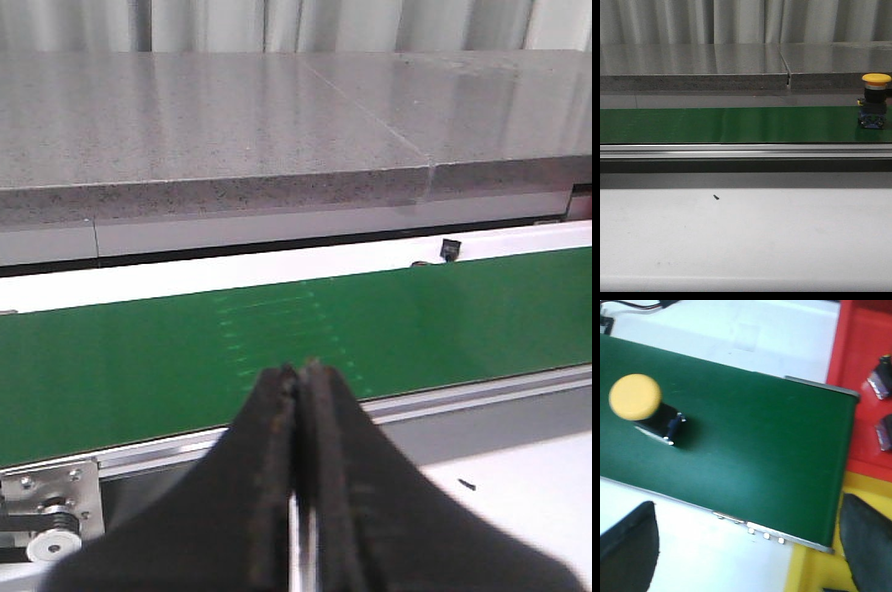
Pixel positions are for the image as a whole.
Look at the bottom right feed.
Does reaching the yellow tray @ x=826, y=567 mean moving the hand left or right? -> right
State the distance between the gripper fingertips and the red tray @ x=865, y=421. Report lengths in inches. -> 11.7 in
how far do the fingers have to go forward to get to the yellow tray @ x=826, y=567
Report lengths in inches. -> 6.2 in
